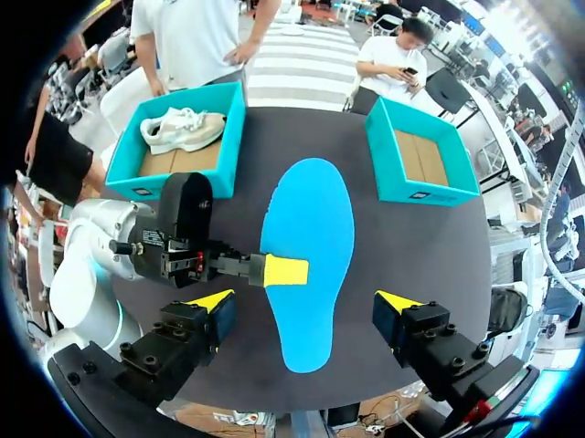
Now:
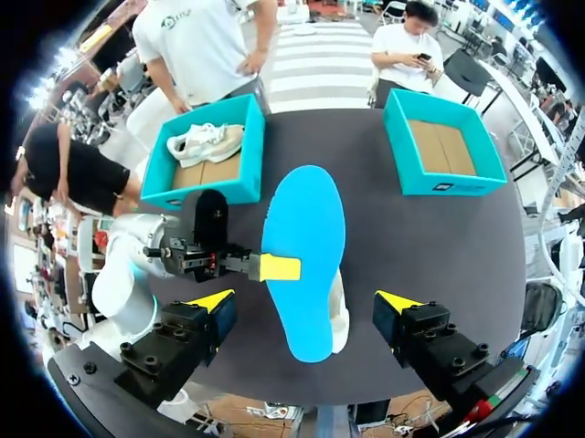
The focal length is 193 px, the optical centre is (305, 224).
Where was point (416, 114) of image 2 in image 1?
[398, 124]
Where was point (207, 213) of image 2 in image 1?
[192, 203]
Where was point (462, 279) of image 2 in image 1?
[434, 284]
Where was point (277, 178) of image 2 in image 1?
[253, 173]
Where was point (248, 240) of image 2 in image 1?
[218, 238]
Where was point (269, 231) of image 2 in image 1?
[269, 228]
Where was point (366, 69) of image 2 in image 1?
[348, 77]
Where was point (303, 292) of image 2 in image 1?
[308, 297]
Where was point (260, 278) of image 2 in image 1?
[264, 283]
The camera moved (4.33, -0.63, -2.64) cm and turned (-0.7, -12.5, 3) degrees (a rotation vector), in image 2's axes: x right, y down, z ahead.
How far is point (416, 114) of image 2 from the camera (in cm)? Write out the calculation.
Match in image 1: (398, 124)
Lens distortion: too large to triangulate
Depth ≈ 51.1 cm
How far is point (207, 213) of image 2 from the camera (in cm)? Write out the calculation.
Match in image 1: (192, 203)
Lens distortion: too large to triangulate
Depth ≈ 20.2 cm
